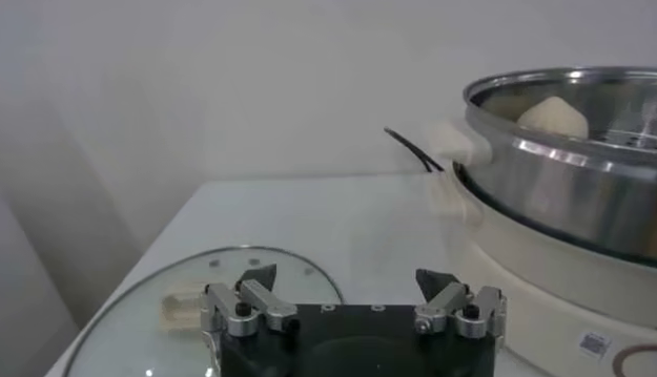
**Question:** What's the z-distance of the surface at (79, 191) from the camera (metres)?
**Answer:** 0.73 m.

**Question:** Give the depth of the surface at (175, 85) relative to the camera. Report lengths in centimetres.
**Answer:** 63 cm.

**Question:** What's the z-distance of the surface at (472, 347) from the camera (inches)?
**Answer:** 5 in.

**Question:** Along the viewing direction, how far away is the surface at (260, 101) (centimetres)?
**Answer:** 64 cm.

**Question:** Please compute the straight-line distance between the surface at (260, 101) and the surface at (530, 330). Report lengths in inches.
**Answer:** 21 in.

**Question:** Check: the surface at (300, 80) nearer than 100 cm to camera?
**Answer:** Yes.

